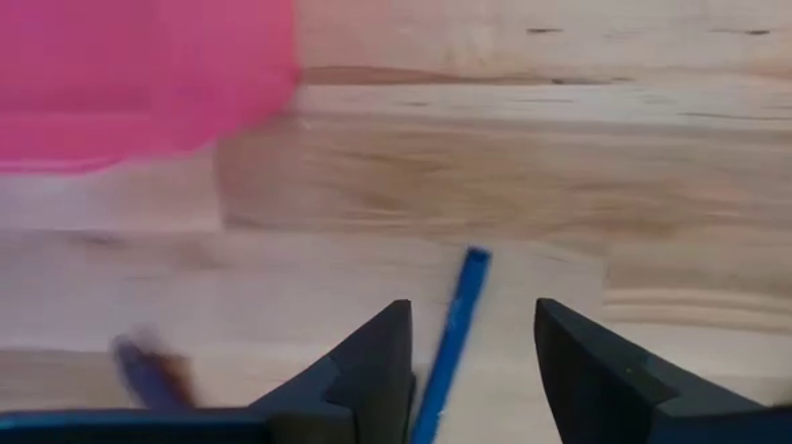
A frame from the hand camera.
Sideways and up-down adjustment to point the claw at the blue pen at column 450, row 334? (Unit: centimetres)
Left by 0.6 cm; down by 2.1 cm.
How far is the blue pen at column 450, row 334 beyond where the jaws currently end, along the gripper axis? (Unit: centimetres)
2.5 cm.
